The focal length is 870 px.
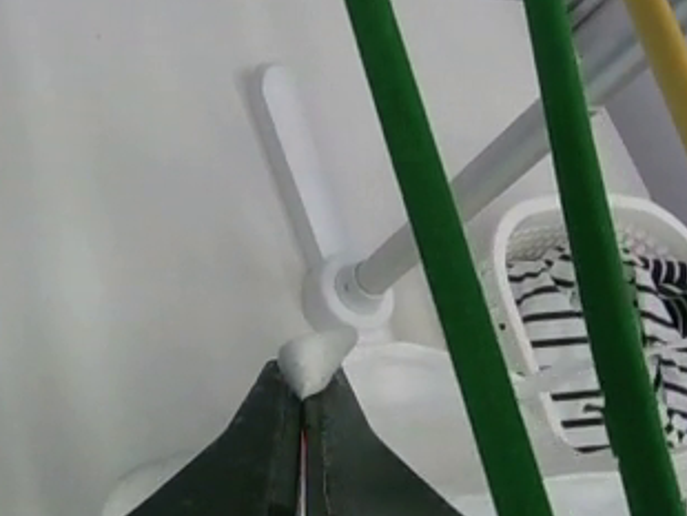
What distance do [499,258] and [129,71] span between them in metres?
0.286

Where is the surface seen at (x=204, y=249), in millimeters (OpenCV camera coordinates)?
(-92, -6, 567)

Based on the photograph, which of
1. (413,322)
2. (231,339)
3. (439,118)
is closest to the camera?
(231,339)

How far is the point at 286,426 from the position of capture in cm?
11.0

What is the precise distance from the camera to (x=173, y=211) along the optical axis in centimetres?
56.8

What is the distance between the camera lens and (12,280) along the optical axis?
48.9cm

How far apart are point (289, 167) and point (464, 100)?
233mm

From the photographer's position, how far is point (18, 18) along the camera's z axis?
57.2 centimetres

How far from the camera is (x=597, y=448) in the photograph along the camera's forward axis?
58.3cm

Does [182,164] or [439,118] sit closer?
[182,164]

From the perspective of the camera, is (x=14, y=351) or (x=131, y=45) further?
(x=131, y=45)

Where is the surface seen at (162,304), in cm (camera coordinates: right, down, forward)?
(-11.3, 2.9, 53.3)

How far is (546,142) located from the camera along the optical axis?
427 millimetres

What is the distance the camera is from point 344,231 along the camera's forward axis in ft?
2.021

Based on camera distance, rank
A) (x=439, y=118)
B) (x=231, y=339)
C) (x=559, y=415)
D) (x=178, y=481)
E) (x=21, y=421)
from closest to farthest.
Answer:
(x=178, y=481), (x=21, y=421), (x=231, y=339), (x=559, y=415), (x=439, y=118)

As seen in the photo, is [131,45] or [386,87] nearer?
[386,87]

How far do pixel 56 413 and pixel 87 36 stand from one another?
27.2 cm

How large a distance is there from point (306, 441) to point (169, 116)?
0.519 metres

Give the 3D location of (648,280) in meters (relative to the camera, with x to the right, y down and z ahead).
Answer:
(0.230, 0.017, 0.668)

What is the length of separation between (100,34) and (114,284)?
0.194 metres

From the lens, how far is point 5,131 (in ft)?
1.737

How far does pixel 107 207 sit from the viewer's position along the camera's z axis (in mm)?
543

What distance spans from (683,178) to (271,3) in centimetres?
44.6
